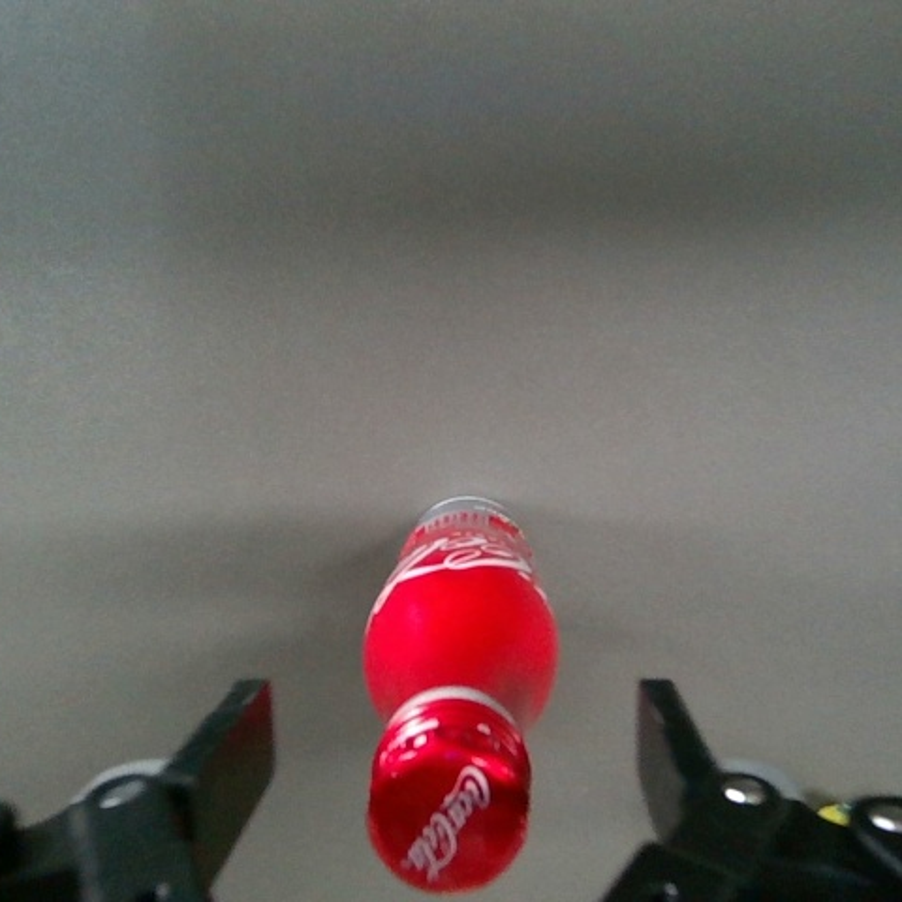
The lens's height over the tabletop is 282 mm.
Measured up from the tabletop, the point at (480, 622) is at 124 mm.
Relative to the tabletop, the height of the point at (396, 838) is 167 mm.
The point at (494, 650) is 130 mm above the tabletop.
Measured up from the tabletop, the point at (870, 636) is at 0 mm.
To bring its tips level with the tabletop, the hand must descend 131 mm.
